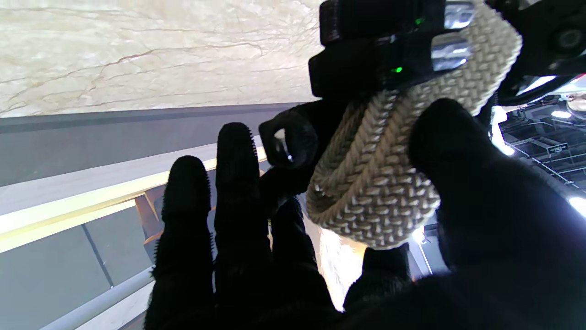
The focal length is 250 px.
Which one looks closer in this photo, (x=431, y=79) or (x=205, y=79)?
(x=431, y=79)

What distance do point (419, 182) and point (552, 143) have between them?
191.87 inches

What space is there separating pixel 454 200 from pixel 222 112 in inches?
22.15

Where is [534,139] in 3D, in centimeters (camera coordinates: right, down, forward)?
(345.9, -37.1, 352.6)

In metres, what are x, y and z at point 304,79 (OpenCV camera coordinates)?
(0.028, -0.213, 0.619)

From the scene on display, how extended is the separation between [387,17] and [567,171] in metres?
4.922

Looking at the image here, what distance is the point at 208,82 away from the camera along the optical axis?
1.386ft

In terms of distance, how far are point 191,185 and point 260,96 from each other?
21.44 inches

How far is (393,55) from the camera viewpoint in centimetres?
9.6

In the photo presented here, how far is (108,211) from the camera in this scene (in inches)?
13.00

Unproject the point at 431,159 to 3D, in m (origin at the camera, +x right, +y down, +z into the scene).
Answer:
(0.040, -0.002, 0.073)

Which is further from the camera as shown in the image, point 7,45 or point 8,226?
point 8,226

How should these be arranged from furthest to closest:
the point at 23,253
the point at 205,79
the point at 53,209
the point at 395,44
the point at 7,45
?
the point at 205,79 > the point at 53,209 > the point at 23,253 > the point at 7,45 > the point at 395,44

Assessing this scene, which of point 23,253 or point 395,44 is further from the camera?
point 23,253

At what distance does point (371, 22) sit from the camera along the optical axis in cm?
10.4

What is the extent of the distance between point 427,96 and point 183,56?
308mm

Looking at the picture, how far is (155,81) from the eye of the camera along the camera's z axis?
351 mm

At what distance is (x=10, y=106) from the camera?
0.903 feet

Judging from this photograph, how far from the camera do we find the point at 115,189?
34.7 cm

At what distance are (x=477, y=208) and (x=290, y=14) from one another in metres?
0.328

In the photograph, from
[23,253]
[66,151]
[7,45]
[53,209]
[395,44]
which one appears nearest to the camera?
[395,44]

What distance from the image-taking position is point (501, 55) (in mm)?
106

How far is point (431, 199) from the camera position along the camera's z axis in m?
0.097
